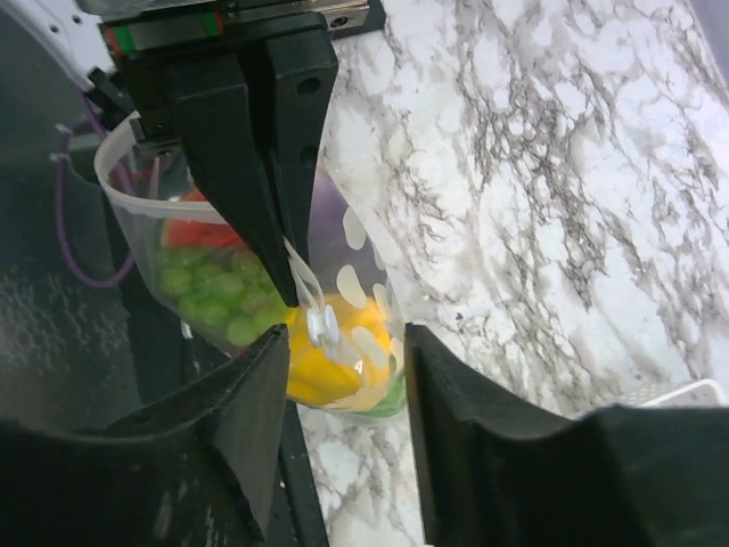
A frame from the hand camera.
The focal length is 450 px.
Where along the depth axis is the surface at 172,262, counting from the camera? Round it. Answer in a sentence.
The camera sees the surface at 172,262 at a depth of 25 cm.
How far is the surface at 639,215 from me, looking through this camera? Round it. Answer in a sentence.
The surface at 639,215 appears at a camera distance of 60 cm.
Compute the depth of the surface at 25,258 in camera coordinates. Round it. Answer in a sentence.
Relative to the camera, the surface at 25,258 sits at a depth of 48 cm.
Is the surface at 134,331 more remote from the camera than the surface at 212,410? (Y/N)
Y.
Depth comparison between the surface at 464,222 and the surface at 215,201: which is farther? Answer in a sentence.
Measured from the camera, the farther of the surface at 464,222 and the surface at 215,201 is the surface at 464,222.
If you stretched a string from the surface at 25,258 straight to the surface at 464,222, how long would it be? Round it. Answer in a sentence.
The surface at 25,258 and the surface at 464,222 are 50 cm apart.
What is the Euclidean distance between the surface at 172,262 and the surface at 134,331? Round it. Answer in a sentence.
The segment joining the surface at 172,262 and the surface at 134,331 has a length of 27 cm.
